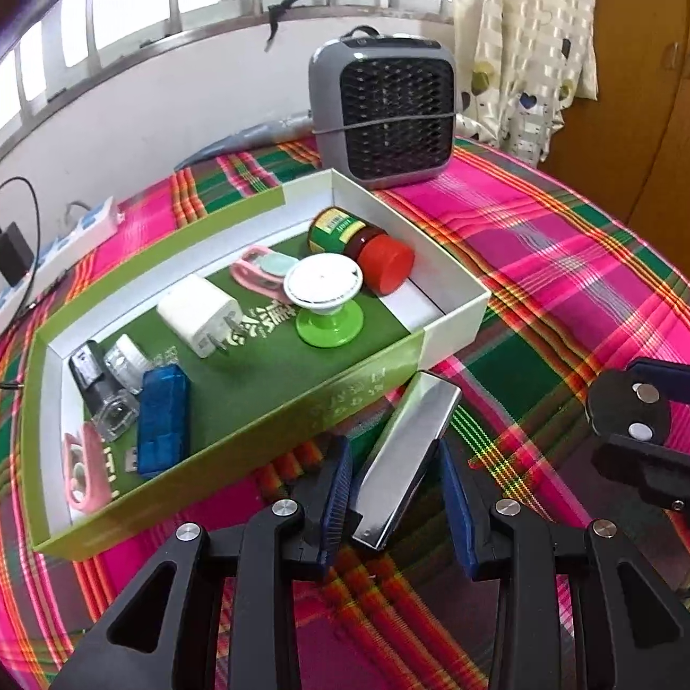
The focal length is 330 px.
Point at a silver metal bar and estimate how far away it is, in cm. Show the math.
Position in the image: (406, 456)
Edge pixels: (373, 448), (423, 474)
Apparent size = √((423 - 373)² + (474 - 448)²) = 56 px
Physical size ≈ 2.1 cm
Depth = focal length · physical size / apparent size = 330 · 2.1 / 56 = 12.4 cm
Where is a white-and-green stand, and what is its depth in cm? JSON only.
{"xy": [323, 296], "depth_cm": 12.9}
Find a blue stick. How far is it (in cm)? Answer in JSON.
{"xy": [163, 419], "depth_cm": 11.3}
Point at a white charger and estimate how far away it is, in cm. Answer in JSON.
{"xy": [198, 313], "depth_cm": 13.8}
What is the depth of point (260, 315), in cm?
16.2
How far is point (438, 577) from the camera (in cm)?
10.0
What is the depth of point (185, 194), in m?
0.266
